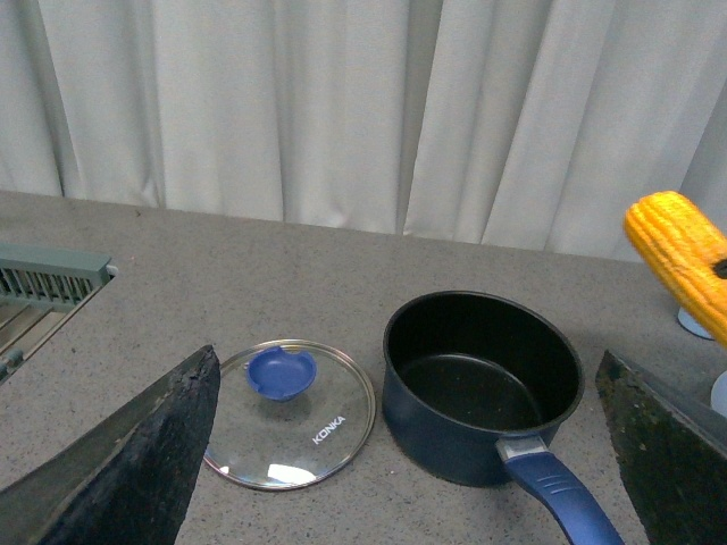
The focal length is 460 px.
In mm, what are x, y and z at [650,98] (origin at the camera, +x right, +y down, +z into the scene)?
(369, -233, 576)

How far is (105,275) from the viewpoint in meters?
0.615

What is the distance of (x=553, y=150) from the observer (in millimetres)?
611

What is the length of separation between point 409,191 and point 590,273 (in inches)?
11.62

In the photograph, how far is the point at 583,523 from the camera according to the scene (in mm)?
258

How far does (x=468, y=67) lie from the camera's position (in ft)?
1.862

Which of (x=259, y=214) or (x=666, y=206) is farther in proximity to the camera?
(x=259, y=214)

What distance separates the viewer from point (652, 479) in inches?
3.22

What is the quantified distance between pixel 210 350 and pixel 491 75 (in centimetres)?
59.8

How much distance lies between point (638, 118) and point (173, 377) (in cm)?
68.4

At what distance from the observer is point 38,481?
0.062m

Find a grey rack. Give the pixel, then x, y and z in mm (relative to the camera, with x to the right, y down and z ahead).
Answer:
[46,300], at (-455, 29, 645)

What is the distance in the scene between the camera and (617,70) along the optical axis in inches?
22.46

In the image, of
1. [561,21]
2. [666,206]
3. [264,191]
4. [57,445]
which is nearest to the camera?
[666,206]

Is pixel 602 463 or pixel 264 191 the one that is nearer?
pixel 602 463

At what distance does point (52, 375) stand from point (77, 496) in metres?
0.484

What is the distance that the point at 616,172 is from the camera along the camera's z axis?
635 mm

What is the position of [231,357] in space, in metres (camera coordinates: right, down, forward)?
(-0.138, 0.081, 0.474)
